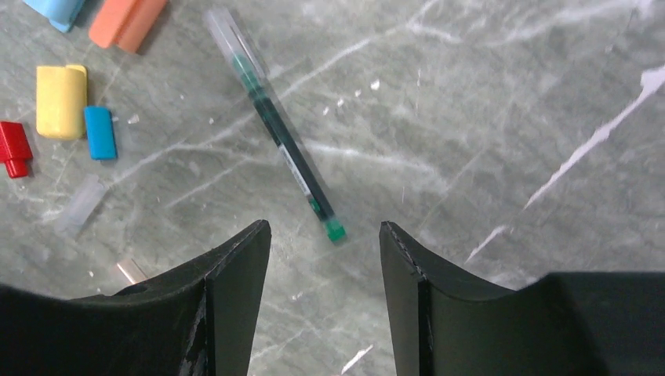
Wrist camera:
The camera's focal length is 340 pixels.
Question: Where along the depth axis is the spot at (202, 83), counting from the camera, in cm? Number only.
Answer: 19.5

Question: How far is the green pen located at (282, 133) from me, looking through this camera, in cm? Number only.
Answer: 18.3

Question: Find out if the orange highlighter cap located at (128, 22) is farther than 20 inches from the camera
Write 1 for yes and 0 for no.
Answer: 0

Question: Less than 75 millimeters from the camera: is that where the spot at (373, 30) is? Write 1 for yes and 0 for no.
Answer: 0

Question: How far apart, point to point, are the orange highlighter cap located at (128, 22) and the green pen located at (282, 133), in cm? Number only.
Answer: 10.4

